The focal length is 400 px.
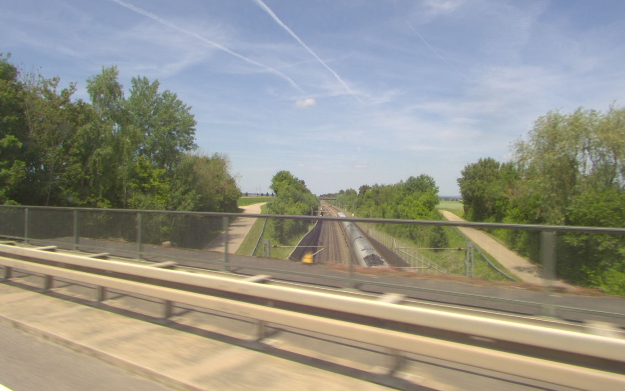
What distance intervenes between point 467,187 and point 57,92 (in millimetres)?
54756

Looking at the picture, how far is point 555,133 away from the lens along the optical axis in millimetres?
27463

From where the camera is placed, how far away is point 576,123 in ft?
90.9

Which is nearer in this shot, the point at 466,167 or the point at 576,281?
the point at 576,281

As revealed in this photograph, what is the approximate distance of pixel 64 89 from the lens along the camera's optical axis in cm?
2540

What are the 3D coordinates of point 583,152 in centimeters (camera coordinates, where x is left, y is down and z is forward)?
(-2032, -312, 2996)

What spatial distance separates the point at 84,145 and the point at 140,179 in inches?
602

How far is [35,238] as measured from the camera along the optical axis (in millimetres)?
10560

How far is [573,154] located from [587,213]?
4.63m

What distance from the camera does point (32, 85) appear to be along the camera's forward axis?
2269cm

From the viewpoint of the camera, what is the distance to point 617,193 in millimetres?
25602

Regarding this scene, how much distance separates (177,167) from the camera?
44.1m

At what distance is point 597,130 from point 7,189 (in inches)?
1408

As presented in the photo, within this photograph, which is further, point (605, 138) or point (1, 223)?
point (605, 138)

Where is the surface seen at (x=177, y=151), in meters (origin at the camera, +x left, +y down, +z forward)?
(15.30, -4.75, 45.16)

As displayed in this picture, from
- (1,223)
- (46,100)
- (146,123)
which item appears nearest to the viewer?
(1,223)

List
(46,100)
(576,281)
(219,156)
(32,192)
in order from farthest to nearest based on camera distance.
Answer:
1. (219,156)
2. (576,281)
3. (46,100)
4. (32,192)

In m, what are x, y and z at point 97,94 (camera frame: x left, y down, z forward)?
(13.86, -6.24, 25.70)

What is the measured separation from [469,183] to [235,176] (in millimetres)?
37789

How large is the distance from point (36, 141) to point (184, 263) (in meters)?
21.8

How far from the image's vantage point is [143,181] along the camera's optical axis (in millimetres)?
39596

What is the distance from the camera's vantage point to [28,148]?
2130 centimetres

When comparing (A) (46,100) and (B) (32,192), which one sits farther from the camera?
(A) (46,100)
